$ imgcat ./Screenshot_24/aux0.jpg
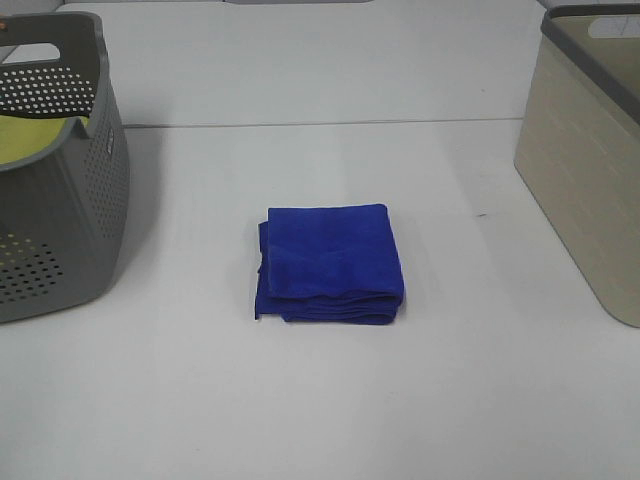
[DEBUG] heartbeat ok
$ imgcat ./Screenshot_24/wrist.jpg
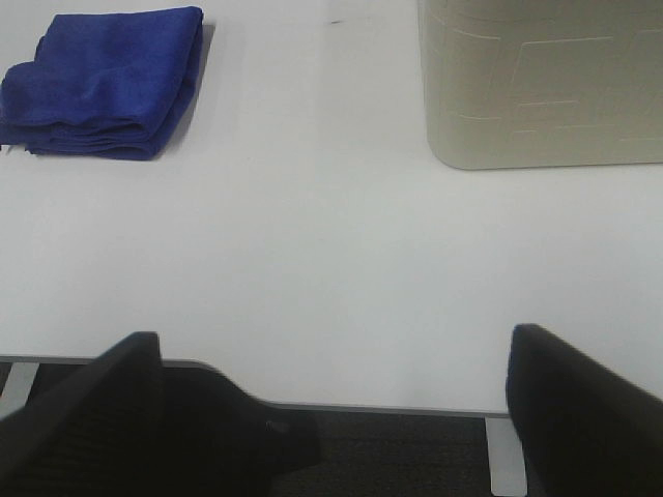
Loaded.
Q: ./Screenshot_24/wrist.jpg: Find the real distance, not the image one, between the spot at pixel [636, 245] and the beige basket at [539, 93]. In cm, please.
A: It's about 12.4 cm.
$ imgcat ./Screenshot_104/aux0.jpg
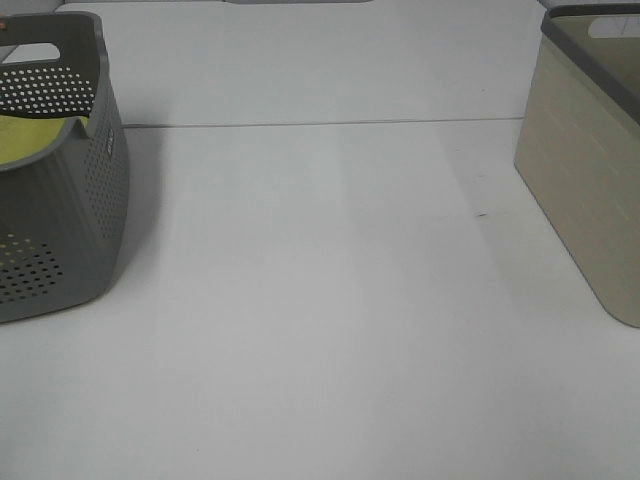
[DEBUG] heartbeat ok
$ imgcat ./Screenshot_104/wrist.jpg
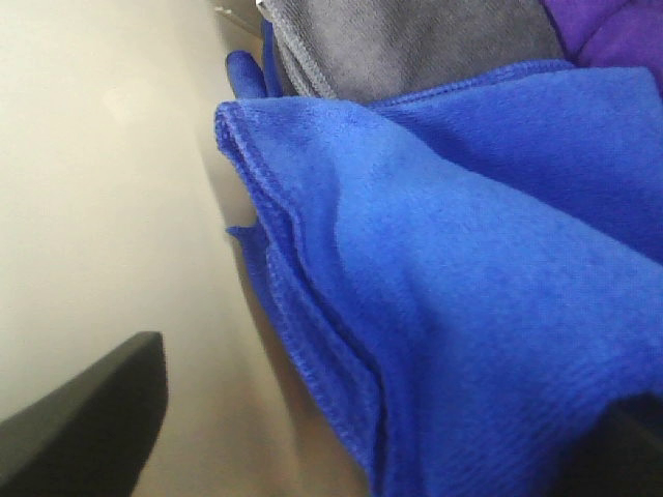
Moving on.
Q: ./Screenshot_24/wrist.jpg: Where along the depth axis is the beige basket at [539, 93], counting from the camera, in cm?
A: I'd estimate 30.2 cm.
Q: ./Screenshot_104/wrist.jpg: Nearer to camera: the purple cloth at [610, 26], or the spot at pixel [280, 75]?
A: The purple cloth at [610, 26] is in front.
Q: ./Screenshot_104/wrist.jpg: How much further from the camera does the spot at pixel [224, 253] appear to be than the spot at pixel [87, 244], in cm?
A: That's about 3.9 cm.
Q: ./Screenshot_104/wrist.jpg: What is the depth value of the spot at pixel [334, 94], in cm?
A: 18.4 cm or so.
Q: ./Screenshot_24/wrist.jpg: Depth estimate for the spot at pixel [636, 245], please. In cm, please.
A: Around 33.9 cm.
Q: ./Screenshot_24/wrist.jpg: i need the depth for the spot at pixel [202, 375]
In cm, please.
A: Close to 33.2 cm.
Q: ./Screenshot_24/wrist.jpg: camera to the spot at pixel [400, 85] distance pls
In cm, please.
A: The depth is 43.0 cm.
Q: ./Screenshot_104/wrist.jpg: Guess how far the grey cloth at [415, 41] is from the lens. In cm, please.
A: Somewhere near 17.8 cm.
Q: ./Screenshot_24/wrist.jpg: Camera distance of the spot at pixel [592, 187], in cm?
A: That's 36.4 cm.
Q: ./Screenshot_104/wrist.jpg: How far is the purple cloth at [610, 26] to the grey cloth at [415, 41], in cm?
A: Approximately 6.5 cm.
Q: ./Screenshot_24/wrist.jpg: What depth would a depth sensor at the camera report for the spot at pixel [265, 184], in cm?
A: Estimated at 39.4 cm.
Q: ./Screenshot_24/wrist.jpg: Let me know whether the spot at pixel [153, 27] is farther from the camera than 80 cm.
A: no
